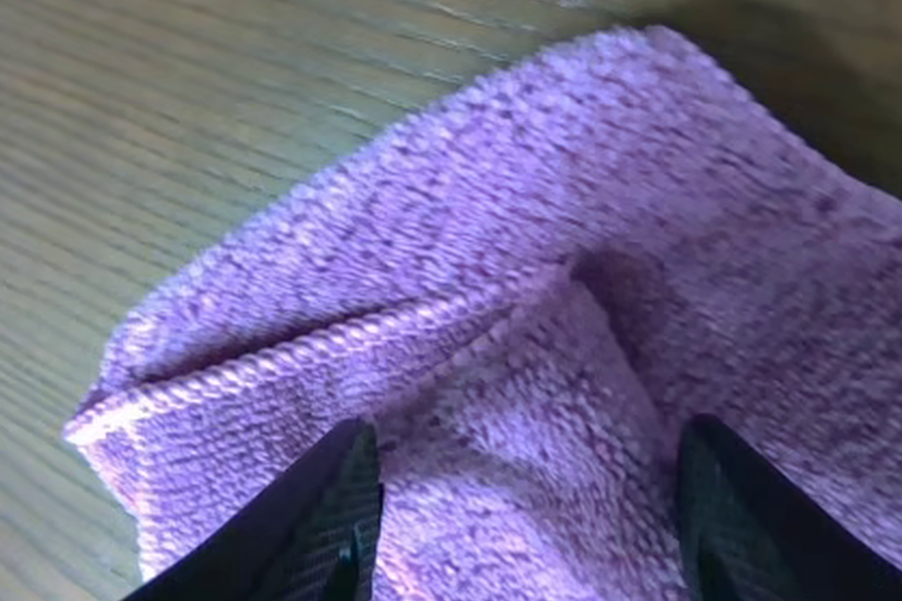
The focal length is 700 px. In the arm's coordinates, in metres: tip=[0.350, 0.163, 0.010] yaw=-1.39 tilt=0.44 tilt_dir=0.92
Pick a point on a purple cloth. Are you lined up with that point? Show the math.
Purple cloth: pixel (585, 266)
Spot straight below the gripper: (528, 454)
Offset right in the picture ≈ 0.006 m
Offset up in the picture ≈ 0.026 m
Picture right, in the arm's axes = (cos(yaw), sin(yaw)) = (cos(-1.39), sin(-1.39)) = (0.180, -0.984)
Picture up, in the arm's axes = (-sin(yaw), cos(yaw)) = (0.984, 0.180)
Move = offset right * picture right + offset up * picture up = 0.006 * (0.180, -0.984) + 0.026 * (0.984, 0.180) = (0.027, -0.001) m
New position = tip + move = (0.350, 0.163) + (0.027, -0.001) = (0.377, 0.162) m
Length of the move = sqrt(0.027^2 + (-0.001)^2) = 0.027 m
Lined up (within 0.02 m)? 0.027 >= 0.02, so no
